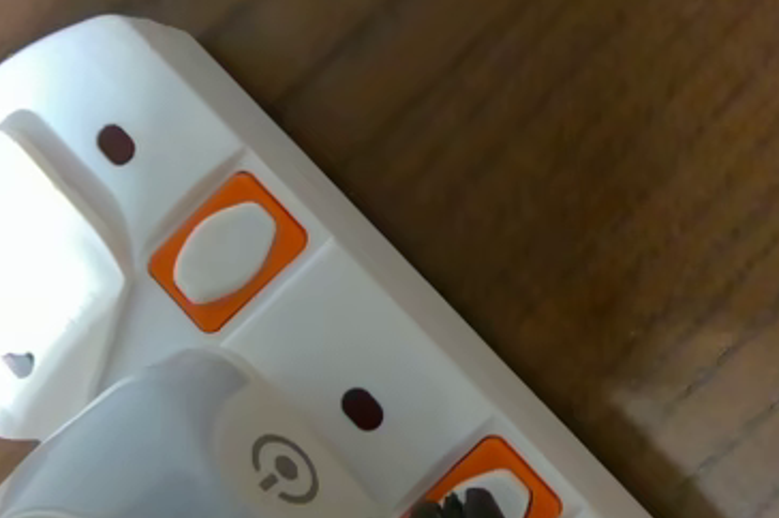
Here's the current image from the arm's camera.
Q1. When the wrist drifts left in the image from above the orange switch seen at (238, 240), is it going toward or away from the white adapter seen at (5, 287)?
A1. Toward

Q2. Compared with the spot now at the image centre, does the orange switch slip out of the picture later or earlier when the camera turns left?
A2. Later

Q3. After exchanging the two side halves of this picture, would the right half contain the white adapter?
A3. Yes

